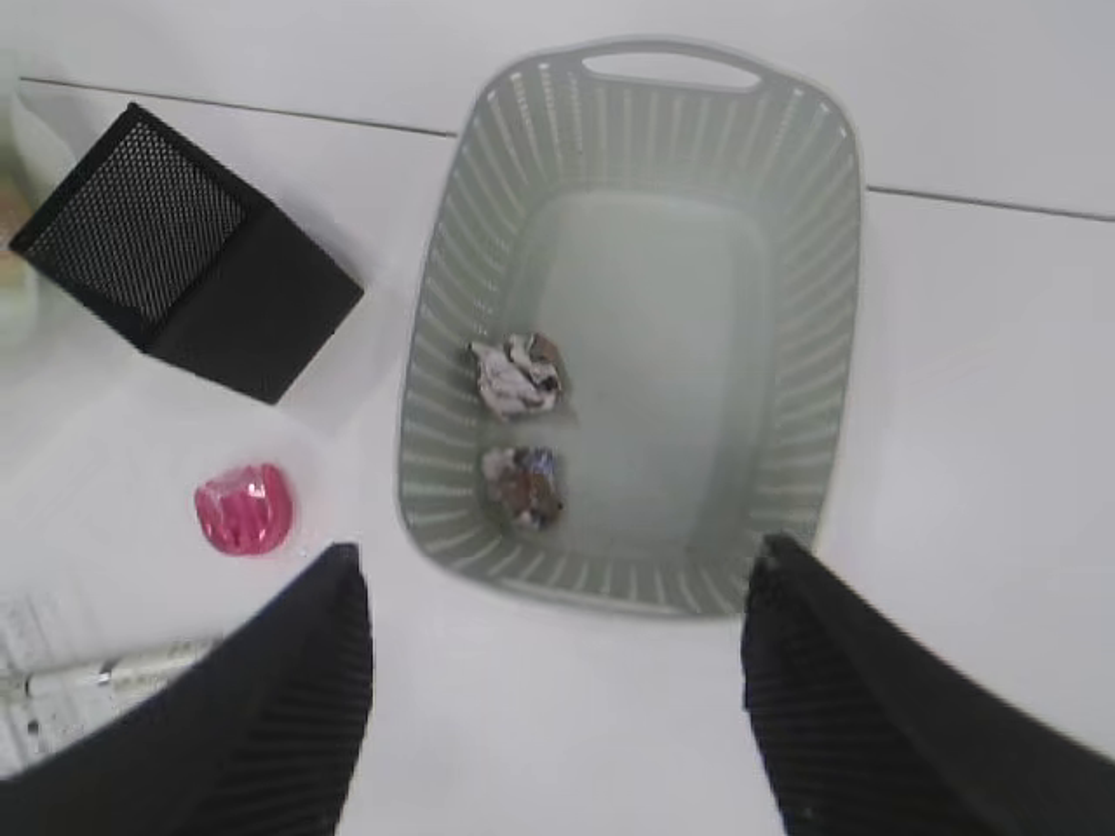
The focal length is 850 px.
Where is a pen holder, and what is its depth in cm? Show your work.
Pixel: (152, 234)
Edges: (73, 171), (311, 359)
Span in the image = sqrt((311 - 73)^2 + (359 - 171)^2) = 303 px
Actual span ≈ 12.7 cm
Distance from the camera = focal length * actual span / span in the image = 850 * 12.7 / 303 = 35.6 cm
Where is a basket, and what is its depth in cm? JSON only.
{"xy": [655, 225], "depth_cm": 40.6}
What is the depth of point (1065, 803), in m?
0.061
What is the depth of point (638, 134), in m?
0.377
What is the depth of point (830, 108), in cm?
32.4
